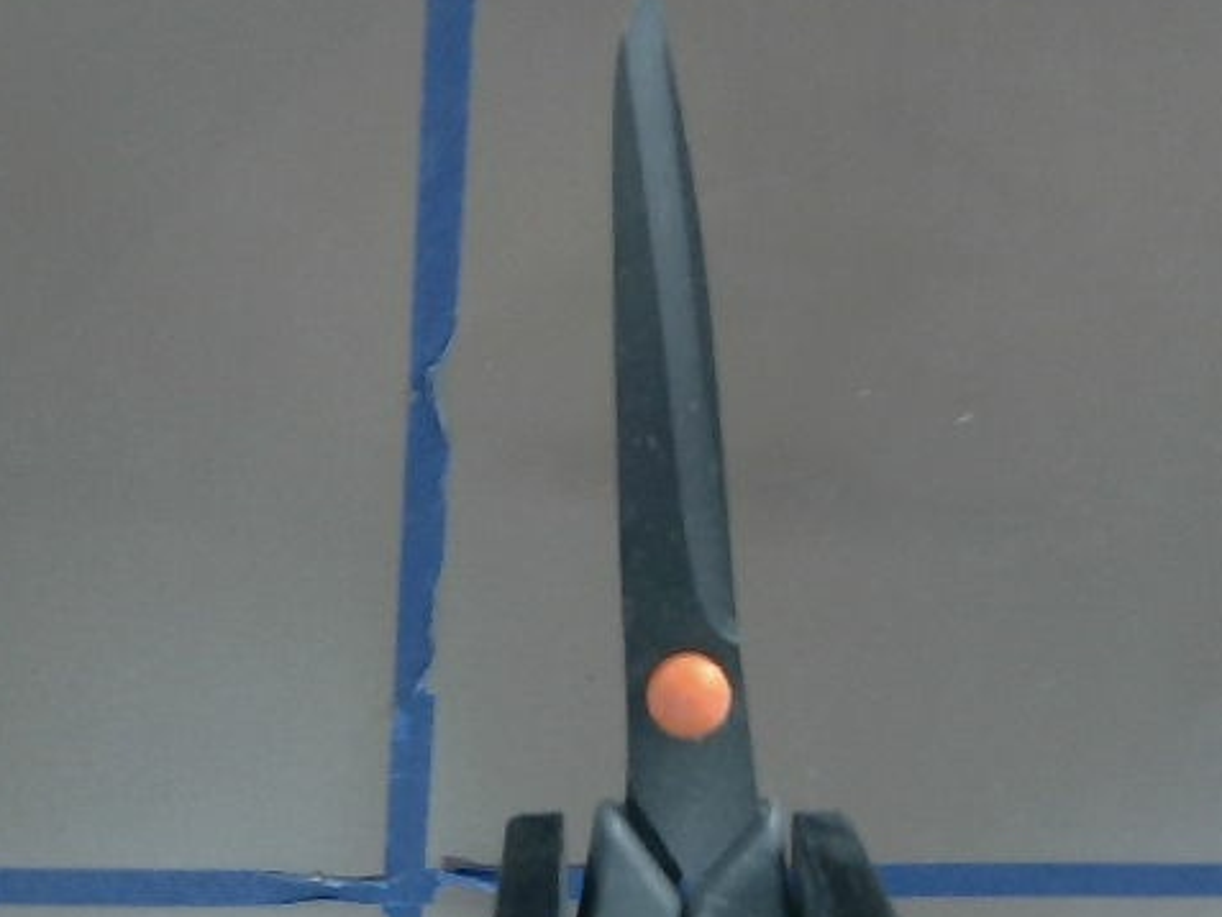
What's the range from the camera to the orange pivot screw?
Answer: Roughly 14.3 cm.
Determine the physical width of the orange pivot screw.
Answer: Somewhere near 1.0 cm.
